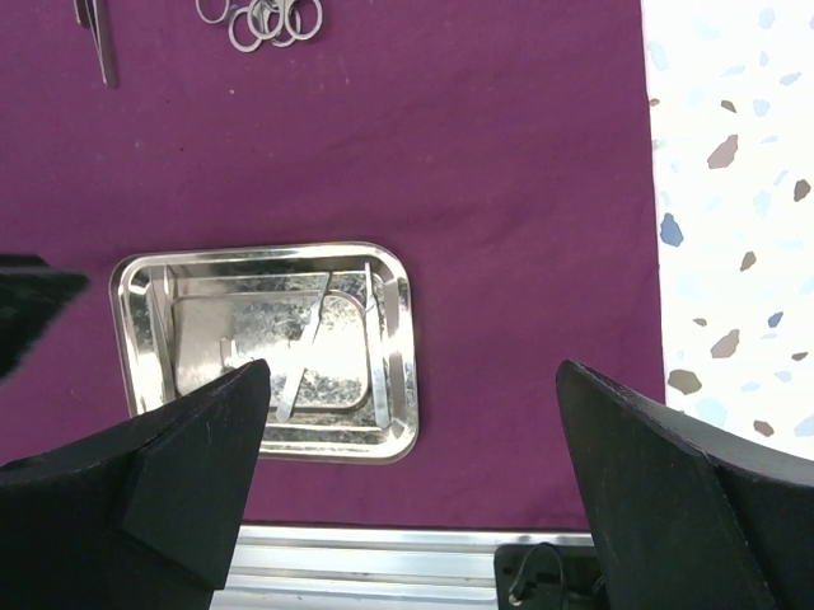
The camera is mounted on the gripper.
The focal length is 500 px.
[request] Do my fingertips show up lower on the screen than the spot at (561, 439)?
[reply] No
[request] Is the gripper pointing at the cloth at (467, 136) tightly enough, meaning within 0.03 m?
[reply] No
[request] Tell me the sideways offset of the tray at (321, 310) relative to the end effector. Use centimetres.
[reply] Left by 7.0 cm
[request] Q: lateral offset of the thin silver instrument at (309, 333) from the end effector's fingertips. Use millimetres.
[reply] Left by 79 mm
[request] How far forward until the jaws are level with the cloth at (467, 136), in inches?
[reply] 8.4 in
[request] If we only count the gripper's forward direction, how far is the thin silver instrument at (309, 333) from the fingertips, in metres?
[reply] 0.146 m
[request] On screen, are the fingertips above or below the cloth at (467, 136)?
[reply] Below
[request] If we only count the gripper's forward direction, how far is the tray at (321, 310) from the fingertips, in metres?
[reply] 0.155 m
